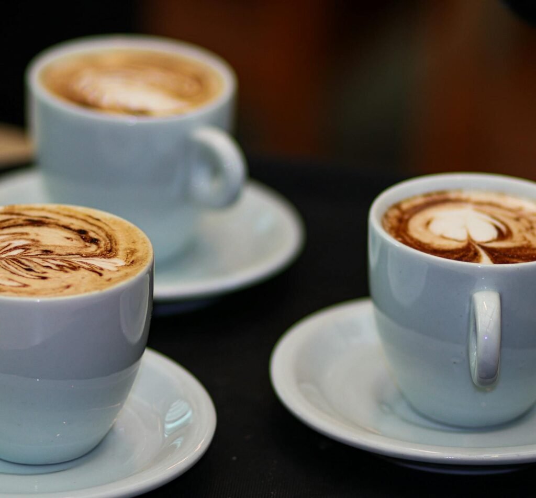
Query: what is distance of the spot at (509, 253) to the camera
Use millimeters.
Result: Around 415 mm.
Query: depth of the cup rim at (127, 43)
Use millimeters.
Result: 577 mm.
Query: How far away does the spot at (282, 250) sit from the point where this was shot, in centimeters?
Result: It's roughly 52.0 cm from the lens.
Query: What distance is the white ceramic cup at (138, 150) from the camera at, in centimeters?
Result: The white ceramic cup at (138, 150) sits about 50.3 cm away.
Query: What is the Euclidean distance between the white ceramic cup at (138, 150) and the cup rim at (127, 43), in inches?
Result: It comes to 3.6 in.
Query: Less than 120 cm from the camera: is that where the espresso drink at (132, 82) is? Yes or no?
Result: Yes
